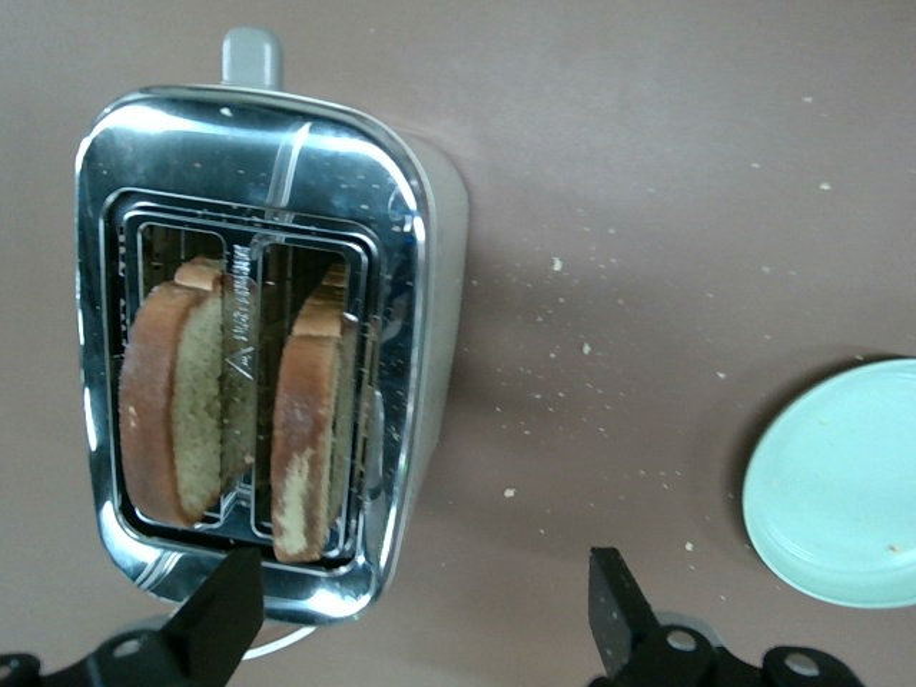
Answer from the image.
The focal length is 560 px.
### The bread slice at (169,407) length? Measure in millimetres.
approx. 95 mm

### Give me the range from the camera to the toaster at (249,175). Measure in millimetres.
approx. 211 mm

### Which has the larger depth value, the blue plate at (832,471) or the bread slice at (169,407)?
the blue plate

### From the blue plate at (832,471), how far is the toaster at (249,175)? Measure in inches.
approx. 17.2 in

